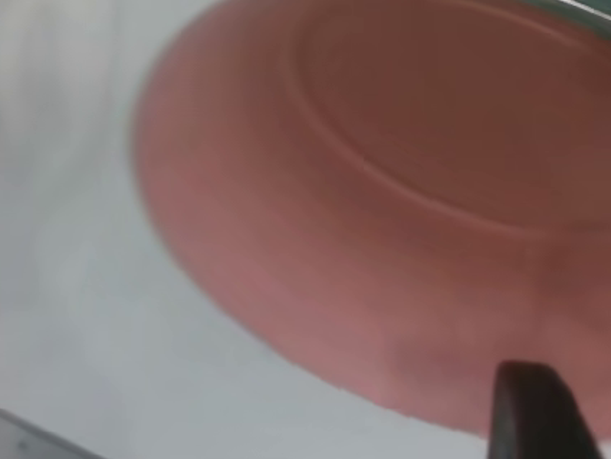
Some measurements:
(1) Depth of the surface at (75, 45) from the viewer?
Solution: About 41.6cm from the camera.
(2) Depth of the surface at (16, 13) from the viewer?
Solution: About 42.2cm from the camera.
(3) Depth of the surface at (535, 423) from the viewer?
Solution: About 10.6cm from the camera.
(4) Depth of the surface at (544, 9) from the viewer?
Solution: About 35.5cm from the camera.
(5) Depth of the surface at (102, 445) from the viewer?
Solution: About 43.7cm from the camera.
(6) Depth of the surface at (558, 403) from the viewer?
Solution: About 11.1cm from the camera.
